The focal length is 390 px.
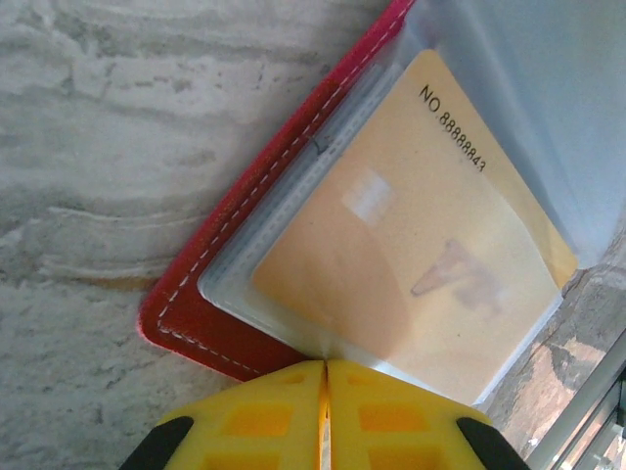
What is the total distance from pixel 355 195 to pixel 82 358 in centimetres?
5.7

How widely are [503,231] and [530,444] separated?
155 mm

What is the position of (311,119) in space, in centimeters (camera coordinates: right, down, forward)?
(-0.1, -2.3, 7.8)

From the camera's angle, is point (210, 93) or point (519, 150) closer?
point (210, 93)

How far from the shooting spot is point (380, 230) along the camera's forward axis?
0.08 m

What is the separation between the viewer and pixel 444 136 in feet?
0.27

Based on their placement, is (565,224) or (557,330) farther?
(557,330)

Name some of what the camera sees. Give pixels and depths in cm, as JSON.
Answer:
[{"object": "red card holder", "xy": [211, 285], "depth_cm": 7.0}]

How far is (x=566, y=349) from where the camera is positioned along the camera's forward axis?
0.640 feet

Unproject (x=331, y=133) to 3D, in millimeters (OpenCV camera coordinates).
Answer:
(3, -20, 76)

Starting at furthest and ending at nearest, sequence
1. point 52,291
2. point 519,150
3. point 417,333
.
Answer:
1. point 519,150
2. point 417,333
3. point 52,291

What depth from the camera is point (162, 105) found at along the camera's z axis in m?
0.06

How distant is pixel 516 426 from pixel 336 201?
16.6 cm

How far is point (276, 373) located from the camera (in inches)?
3.15

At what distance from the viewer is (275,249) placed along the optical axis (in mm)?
73

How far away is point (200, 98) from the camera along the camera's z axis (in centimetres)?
6.6

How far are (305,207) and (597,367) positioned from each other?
251mm

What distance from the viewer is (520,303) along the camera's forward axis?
0.360ft
